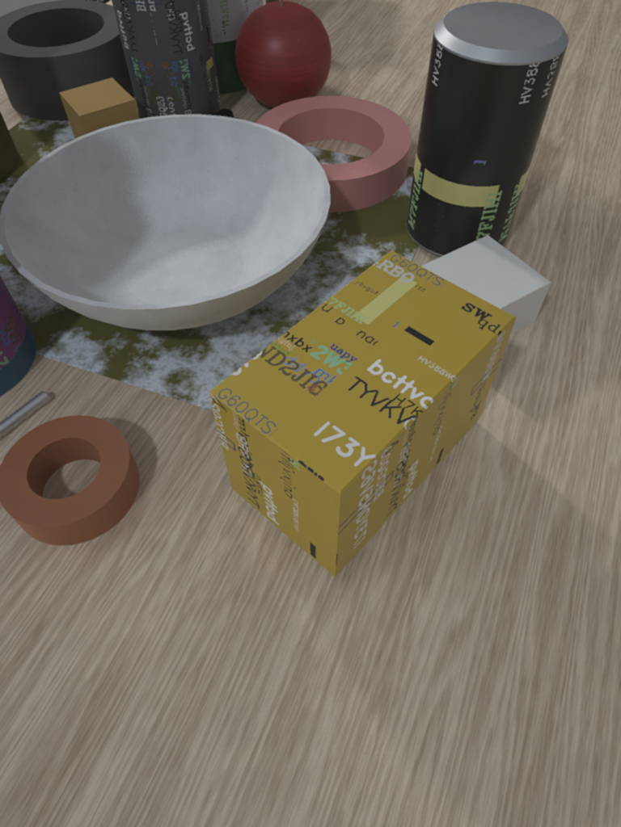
the can at pixel [481, 120] camera range (centimetres)	29.9
the can at pixel [481, 120]–the box at pixel [358, 405] distance (centimetres)	18.2
greater camera distance (the box at pixel [358, 405], pixel [155, 46])	pixel [155, 46]
lens-to-pixel [411, 76] distance (centimetres)	52.4
distance from pixel [35, 610] to pixel [619, 350] (centimetres)	32.0
